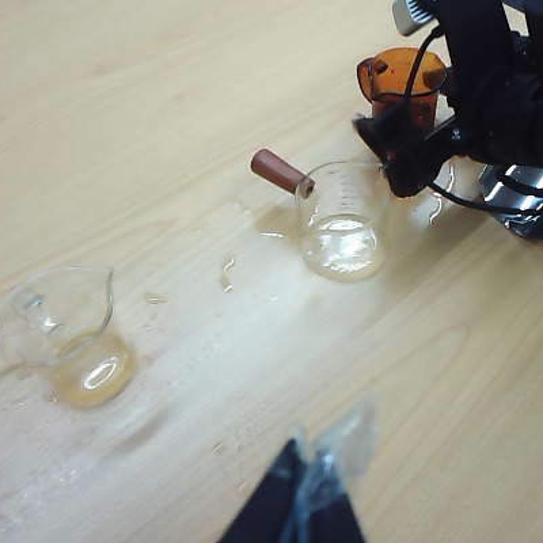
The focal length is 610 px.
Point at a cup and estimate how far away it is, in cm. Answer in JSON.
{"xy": [342, 202], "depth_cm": 45.2}
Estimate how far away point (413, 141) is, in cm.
39.8
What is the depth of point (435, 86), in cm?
45.2
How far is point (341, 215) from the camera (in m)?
0.444
